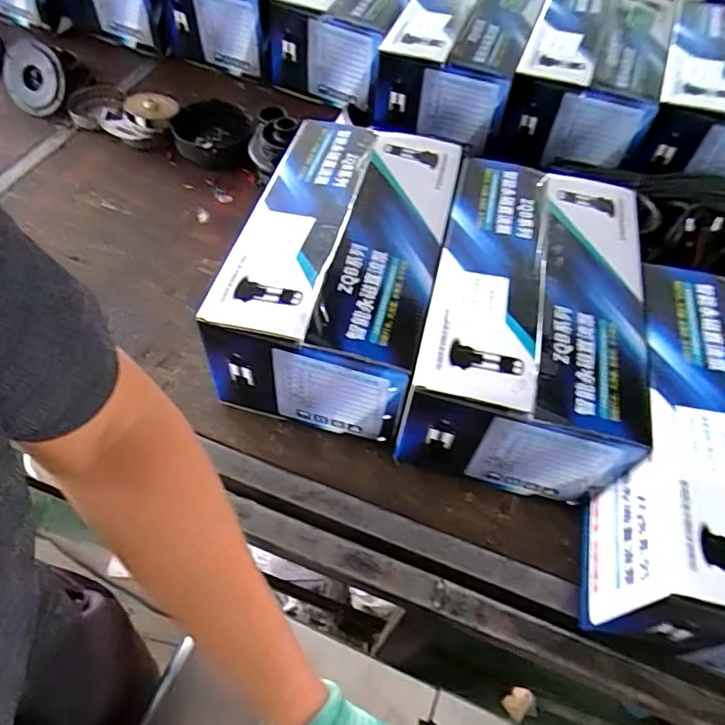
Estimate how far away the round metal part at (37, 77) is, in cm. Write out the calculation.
Endpoints: (34, 38), (34, 116)
Physical size ~ 14.3 cm
Apparent size = 116 - 38 = 78 px
Focal length ~ 540 px
Depth = focal length * physical size / apparent size = 540 * 14.3 / 78 = 99.0 cm
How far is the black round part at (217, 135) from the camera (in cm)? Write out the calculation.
Endpoints: (171, 131), (253, 131)
Physical size ~ 15.1 cm
Apparent size = 253 - 171 = 82 px
Depth = focal length * physical size / apparent size = 540 * 15.1 / 82 = 99.4 cm
